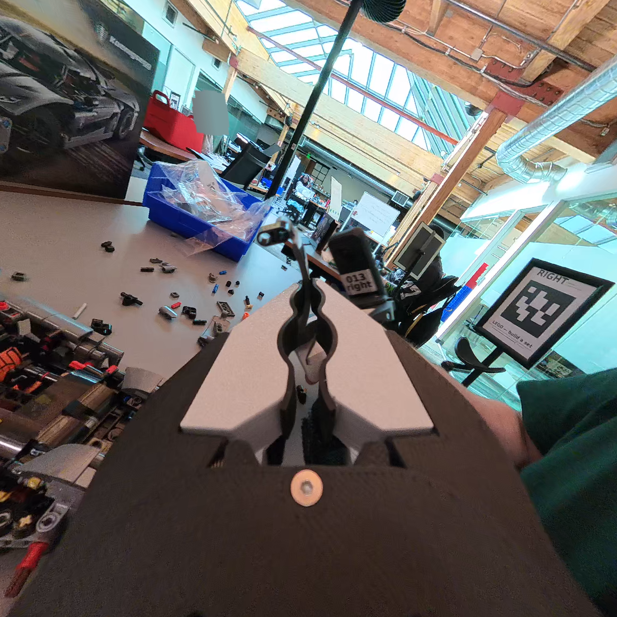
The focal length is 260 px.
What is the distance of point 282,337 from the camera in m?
0.094

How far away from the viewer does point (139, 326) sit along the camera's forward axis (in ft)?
0.884

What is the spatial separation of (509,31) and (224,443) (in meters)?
4.213

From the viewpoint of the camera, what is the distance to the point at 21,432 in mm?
124

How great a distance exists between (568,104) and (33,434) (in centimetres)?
365.5

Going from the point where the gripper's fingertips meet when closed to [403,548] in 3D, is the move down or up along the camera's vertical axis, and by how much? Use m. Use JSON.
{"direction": "down", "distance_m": 0.054}

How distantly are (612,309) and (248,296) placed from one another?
10.130 ft

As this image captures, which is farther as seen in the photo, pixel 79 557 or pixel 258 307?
pixel 258 307

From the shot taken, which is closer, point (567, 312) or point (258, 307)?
point (258, 307)

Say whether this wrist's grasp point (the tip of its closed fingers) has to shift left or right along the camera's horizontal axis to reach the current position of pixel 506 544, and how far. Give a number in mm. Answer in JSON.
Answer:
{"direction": "right", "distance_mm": 32}

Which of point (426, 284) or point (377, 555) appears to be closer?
point (377, 555)

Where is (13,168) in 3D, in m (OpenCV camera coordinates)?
(-0.416, -0.197, 0.364)

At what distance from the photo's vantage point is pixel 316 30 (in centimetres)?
450.3

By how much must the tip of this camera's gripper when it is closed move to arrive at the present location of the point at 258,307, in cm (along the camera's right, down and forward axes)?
(-8.4, 1.4, 28.2)

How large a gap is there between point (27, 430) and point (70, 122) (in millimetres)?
477

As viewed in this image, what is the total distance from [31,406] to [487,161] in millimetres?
6690

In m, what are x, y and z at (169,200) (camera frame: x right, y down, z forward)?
(-0.269, -0.209, 0.501)

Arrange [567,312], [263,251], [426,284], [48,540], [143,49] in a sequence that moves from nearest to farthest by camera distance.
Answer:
[48,540]
[143,49]
[263,251]
[567,312]
[426,284]

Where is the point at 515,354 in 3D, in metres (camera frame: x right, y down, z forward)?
(0.676, 0.152, 0.847)

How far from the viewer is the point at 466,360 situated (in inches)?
22.07

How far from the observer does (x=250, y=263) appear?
0.580 m

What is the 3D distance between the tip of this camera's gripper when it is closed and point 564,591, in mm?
132

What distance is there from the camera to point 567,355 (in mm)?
2304

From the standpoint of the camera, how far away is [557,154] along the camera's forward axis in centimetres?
363.3

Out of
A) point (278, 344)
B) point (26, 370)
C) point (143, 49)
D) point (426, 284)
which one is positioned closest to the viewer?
point (278, 344)

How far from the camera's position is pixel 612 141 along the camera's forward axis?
2.967 m

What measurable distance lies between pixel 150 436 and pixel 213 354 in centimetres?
2.9
